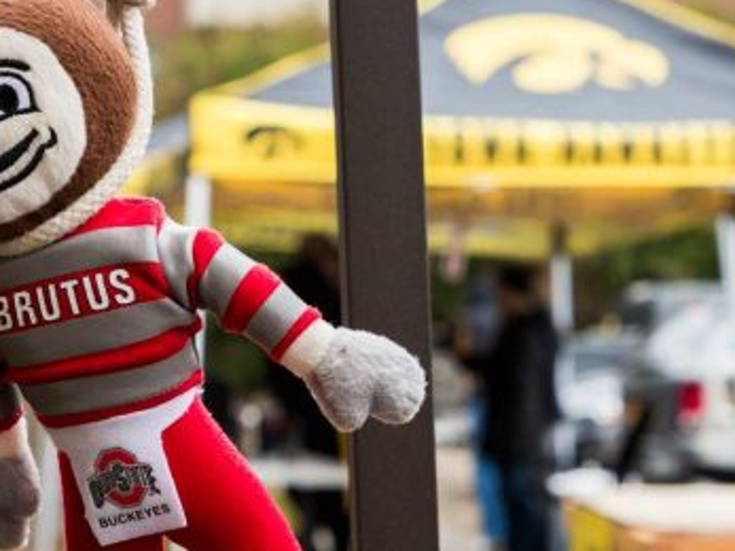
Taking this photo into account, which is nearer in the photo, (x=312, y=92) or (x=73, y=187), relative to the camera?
(x=73, y=187)

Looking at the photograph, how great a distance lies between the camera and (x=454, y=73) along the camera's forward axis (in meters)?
5.61

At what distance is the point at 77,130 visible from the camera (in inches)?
25.1

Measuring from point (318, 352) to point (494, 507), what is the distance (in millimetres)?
9493

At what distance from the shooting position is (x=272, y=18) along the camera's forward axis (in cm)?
2144

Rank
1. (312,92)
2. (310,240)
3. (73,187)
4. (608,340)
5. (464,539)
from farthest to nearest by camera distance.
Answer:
(608,340), (464,539), (312,92), (310,240), (73,187)

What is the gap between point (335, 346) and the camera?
665mm

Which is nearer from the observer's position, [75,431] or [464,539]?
[75,431]

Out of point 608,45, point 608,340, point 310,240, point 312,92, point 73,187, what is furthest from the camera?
point 608,340

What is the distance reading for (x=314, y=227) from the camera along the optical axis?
107 inches

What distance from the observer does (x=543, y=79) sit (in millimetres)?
5722

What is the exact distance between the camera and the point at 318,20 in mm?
20224

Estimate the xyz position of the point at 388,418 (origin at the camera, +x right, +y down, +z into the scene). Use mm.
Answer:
(9, 57, 677)

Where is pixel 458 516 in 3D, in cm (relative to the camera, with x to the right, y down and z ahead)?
(68, 179, 1256)

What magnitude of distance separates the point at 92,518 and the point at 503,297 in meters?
7.81

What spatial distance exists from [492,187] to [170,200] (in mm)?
1000

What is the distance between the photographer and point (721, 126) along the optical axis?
573 cm

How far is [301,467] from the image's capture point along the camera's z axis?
4.40m

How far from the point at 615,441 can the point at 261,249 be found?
1073 centimetres

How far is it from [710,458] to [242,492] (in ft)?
26.9

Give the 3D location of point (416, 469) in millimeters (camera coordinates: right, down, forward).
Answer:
(23, 91, 796)

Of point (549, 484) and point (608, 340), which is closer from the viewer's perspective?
point (549, 484)

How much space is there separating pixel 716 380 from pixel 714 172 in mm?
3838
